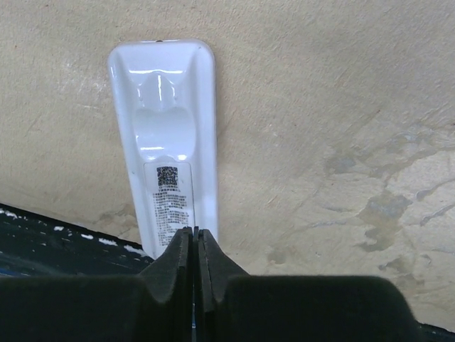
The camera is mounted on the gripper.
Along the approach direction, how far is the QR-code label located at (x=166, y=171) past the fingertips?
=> Around 1.1 in
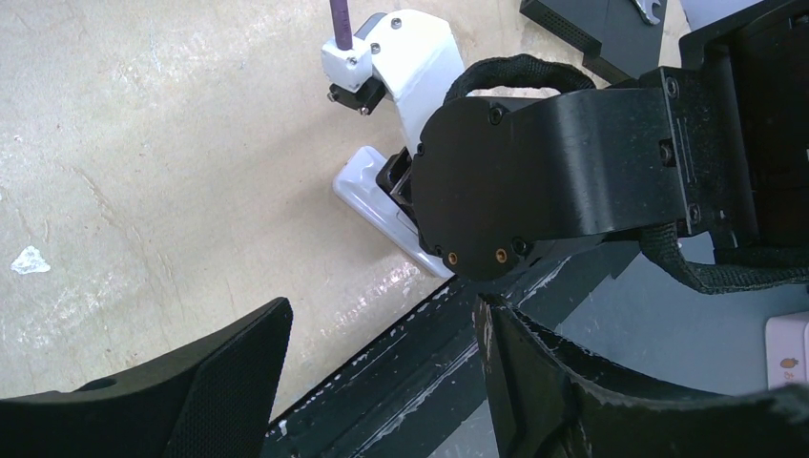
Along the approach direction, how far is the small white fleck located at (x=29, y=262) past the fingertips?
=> Around 2.8 in
